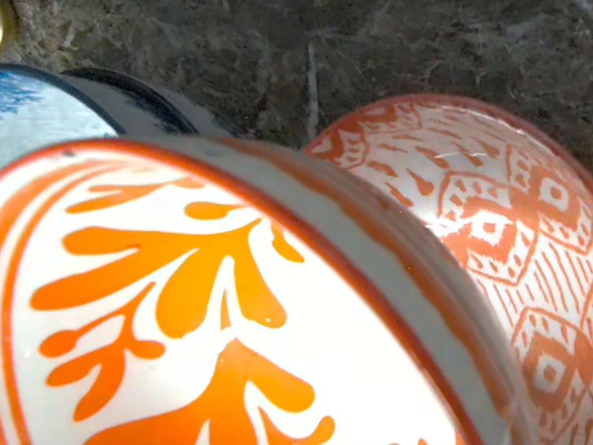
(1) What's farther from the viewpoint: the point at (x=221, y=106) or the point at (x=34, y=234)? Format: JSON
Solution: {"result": "point at (x=221, y=106)"}
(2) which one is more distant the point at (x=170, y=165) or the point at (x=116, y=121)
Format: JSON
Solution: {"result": "point at (x=116, y=121)"}
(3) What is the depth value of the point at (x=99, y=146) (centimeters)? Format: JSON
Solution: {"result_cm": 10.1}
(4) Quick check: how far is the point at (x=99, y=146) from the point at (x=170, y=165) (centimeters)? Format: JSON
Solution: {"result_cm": 1.3}
